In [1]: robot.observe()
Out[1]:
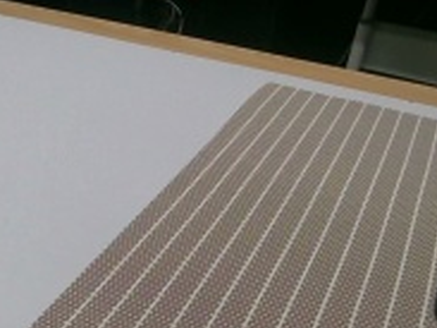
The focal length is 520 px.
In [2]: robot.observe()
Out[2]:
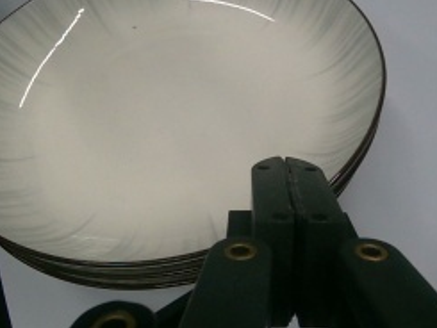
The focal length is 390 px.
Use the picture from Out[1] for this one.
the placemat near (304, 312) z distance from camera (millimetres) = 220
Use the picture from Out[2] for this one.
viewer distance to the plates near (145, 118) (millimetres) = 198
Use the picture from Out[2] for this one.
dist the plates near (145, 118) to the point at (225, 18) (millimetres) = 74
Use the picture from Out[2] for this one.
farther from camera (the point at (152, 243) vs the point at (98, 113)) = point at (98, 113)
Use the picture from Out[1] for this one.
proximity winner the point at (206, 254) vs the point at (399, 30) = point at (206, 254)
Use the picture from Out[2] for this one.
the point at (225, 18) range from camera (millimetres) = 219
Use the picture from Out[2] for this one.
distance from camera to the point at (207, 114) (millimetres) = 196
